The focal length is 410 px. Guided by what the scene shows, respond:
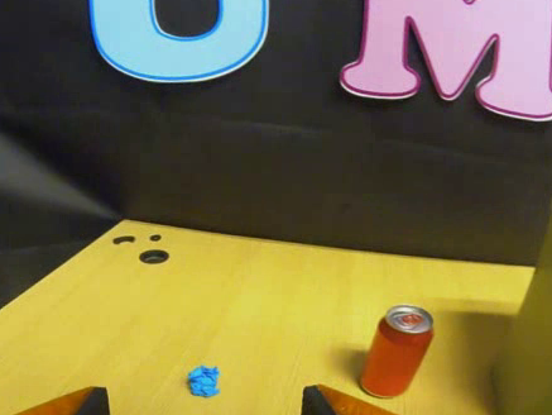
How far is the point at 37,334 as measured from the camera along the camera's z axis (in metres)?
0.438

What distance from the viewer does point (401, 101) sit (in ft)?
1.846

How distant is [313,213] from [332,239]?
0.068 meters

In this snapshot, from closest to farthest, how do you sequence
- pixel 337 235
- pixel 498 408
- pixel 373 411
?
pixel 373 411 < pixel 498 408 < pixel 337 235

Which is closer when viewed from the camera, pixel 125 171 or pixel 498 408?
pixel 498 408

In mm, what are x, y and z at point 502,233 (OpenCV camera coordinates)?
(401, 47, 634)

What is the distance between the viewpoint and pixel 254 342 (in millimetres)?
489

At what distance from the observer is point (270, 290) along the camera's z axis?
0.607 meters

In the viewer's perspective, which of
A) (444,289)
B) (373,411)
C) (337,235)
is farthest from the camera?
(337,235)

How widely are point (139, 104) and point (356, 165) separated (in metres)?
0.368

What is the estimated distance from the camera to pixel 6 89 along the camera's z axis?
61.5 cm

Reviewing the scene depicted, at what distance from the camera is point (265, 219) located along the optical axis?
71.1cm

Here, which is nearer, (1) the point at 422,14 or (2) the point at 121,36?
(1) the point at 422,14

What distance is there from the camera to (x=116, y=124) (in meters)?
0.642

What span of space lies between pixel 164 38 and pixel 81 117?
224 mm

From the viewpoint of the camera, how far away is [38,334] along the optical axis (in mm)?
438

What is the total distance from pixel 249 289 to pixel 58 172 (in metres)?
0.452

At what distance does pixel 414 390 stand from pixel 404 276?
0.279 meters

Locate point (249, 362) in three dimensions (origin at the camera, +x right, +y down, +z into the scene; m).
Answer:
(-0.026, 0.209, 0.450)

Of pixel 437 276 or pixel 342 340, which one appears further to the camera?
pixel 437 276

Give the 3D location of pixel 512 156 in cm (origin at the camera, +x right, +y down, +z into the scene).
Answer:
(38.1, -9.2, 56.4)

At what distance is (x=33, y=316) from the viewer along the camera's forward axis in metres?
0.470

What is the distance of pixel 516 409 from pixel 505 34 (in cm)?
54.1
